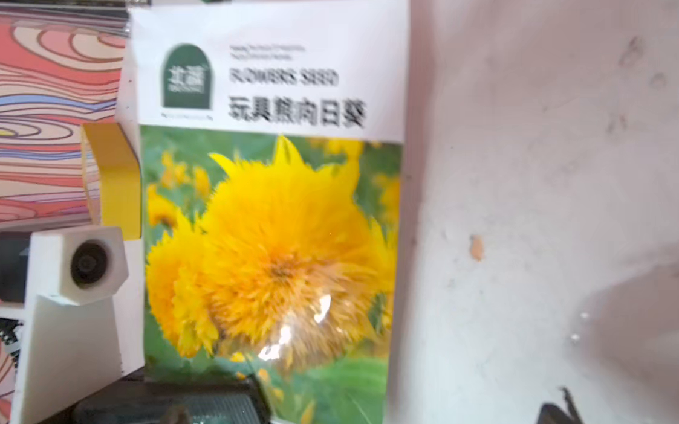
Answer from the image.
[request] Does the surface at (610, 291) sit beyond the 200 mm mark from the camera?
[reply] No
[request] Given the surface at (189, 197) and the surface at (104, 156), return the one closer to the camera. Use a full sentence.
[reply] Between the surface at (104, 156) and the surface at (189, 197), the nearer to the camera turns out to be the surface at (189, 197).
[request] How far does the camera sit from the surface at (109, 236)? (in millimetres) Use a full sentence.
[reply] Seen from the camera, the surface at (109, 236) lies at a depth of 220 mm.
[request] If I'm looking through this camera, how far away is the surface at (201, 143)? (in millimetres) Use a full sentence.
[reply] The z-distance from the camera to the surface at (201, 143) is 169 mm.
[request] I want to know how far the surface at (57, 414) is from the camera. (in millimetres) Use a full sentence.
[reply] In camera coordinates, the surface at (57, 414) has a depth of 185 mm.
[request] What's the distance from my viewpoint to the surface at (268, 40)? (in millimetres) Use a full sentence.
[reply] From where the picture was taken, the surface at (268, 40) is about 148 mm away.
